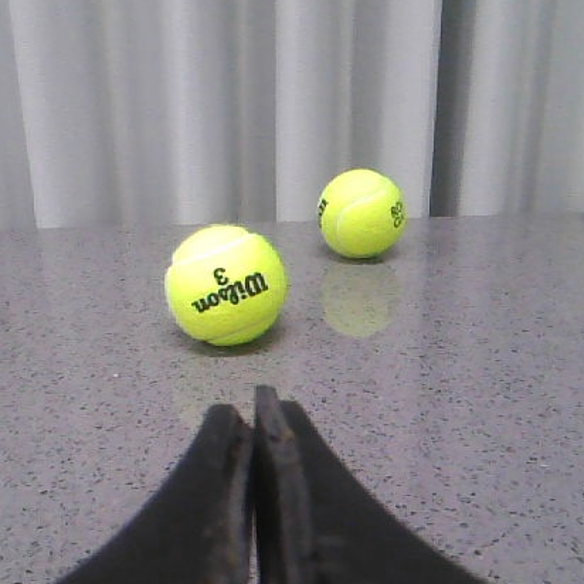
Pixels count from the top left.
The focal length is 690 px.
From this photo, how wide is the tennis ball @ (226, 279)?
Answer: 0.065 m
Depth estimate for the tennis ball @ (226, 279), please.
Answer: 0.365 m
